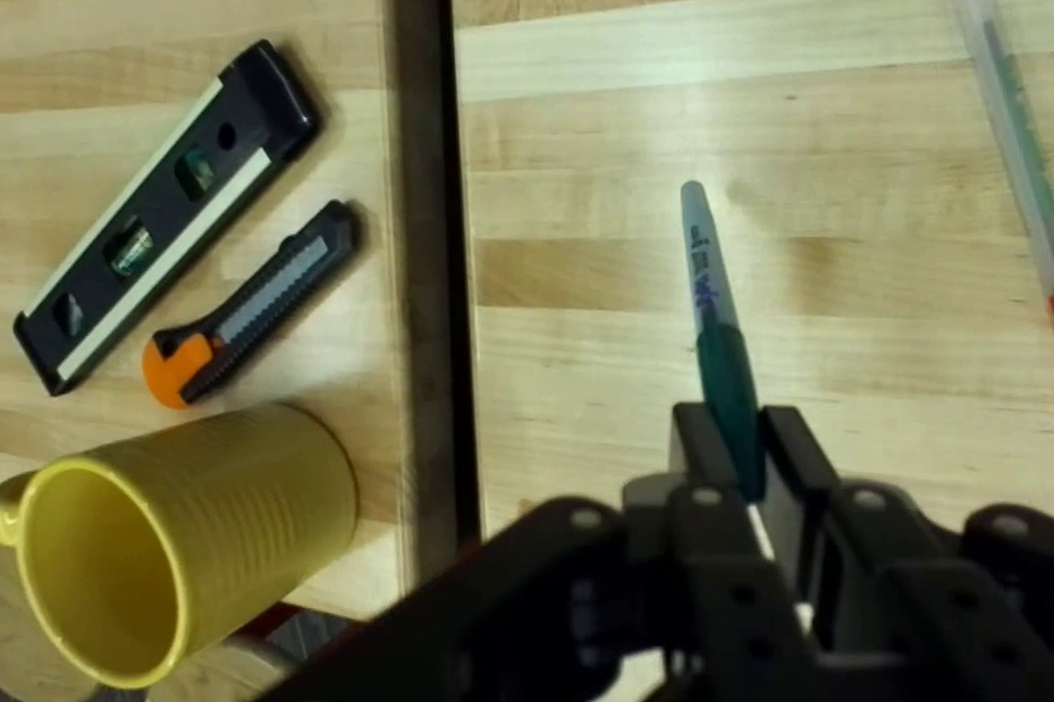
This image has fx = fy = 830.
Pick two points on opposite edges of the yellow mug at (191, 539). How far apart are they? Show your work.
Actual size ≈ 8.0 cm
Opposite edges: (135, 438), (240, 625)
Apparent size = √((240 - 135)² + (625 - 438)²) = 214 px
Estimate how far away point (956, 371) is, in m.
0.271
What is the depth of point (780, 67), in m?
0.274
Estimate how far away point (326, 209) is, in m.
0.343
